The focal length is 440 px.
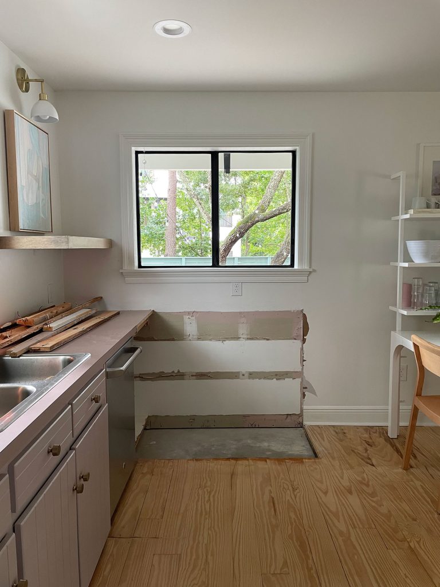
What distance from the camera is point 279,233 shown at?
3277 millimetres

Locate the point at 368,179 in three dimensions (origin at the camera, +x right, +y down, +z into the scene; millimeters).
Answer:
(1041, -803, 3094)

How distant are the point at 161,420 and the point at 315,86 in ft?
8.48

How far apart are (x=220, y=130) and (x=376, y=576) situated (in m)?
2.68

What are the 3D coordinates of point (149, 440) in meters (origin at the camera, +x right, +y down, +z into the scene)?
(-0.49, 1.02, 3.07)

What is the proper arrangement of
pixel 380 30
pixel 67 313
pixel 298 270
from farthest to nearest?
pixel 298 270
pixel 67 313
pixel 380 30

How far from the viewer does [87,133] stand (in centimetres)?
305

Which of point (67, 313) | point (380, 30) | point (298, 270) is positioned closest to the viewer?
point (380, 30)

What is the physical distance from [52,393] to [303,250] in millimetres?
2173

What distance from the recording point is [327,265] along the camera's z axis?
3164 millimetres

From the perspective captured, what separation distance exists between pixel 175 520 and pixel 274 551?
0.51 m

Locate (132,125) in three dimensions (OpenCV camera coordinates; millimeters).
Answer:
(-609, -1160, 3047)

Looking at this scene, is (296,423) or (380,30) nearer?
(380,30)

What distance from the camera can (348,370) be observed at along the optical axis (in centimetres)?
324

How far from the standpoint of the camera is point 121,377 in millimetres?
2238

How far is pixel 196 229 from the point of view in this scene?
326cm

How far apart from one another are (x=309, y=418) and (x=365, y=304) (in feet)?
3.07

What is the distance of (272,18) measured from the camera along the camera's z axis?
204 centimetres

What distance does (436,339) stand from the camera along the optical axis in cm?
274

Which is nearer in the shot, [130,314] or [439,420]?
[439,420]

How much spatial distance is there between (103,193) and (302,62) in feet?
5.07

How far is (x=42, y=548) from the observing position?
4.03ft
